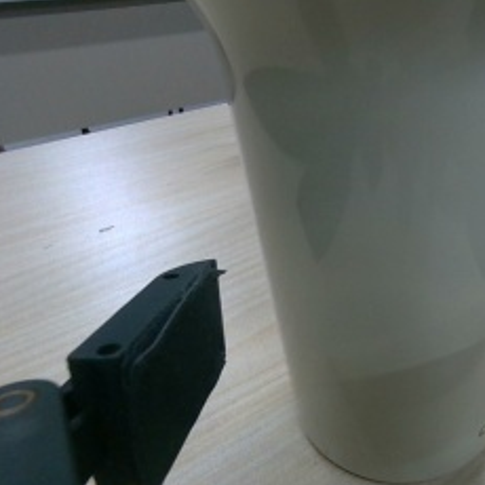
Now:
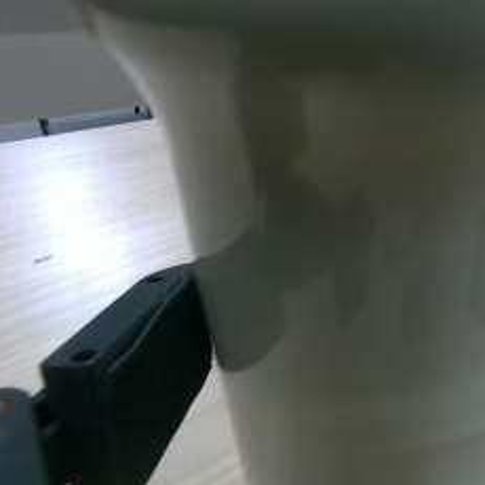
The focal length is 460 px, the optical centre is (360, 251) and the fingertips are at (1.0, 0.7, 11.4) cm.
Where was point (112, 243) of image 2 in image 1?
[164, 214]
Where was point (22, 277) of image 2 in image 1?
[90, 243]
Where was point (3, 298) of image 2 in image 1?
[78, 259]
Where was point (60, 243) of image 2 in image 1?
[119, 216]
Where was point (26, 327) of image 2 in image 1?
[97, 282]
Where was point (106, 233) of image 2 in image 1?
[158, 205]
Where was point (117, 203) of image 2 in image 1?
[164, 182]
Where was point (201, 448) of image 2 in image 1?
[253, 362]
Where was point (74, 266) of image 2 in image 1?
[134, 233]
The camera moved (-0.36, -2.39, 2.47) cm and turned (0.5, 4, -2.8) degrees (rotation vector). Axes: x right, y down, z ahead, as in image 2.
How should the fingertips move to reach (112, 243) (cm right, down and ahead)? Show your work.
Same point in image 1: (164, 214)
Lens distortion: small
With the camera's turn undone = (164, 214) rotated by (-0.5, -4, 2.8) degrees = (127, 206)
Parallax in y = 206 − 243 = -37 px
Pixels from centre = 206 − 251 = -45 px
Depth = (focal length × move down − pixels from centre × move ahead) ÷ parallax = (460 × (-2.39) − (-45) × 2.47) ÷ (-37) = (-1099.4 − (-111.15)) ÷ (-37) = -988.25 ÷ (-37) = 26.7 cm
Right of the camera = (x − centre x) × depth ÷ focal length = (112 − 360) × 26.7 ÷ 460 = -14.4 cm
Down from the camera = (y − centre y) × depth ÷ focal length = (243 − 251) × 26.7 ÷ 460 = -0.5 cm
Offset = (right, down, depth) − fingertips = (-14.4, -0.5, 26.7) − (1.0, 0.7, 11.4) = (-15.4, -1.2, 15.3) cm
If I closed now, would that point be between the fingertips? no
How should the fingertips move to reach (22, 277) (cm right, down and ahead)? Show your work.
Same point in image 1: (90, 243)
Lens distortion: small
With the camera's turn undone = (90, 243) rotated by (-0.5, -4, 2.8) degrees = (46, 232)
Parallax in y = 232 − 277 = -45 px
Pixels from centre = 232 − 251 = -19 px
Depth = (focal length × move down − pixels from centre × move ahead) ÷ parallax = (460 × (-2.39) − (-19) × 2.47) ÷ (-45) = (-1099.4 − (-46.93)) ÷ (-45) = -1052.47 ÷ (-45) = 23.4 cm
Right of the camera ≈ -17.5 cm
Down from the camera ≈ 1.3 cm
Offset = (right, down, depth) − fingertips = (-17.5, 1.3, 23.4) − (1.0, 0.7, 11.4) = (-18.5, 0.6, 12.0) cm
If I closed now, would that point be between the fingertips? no
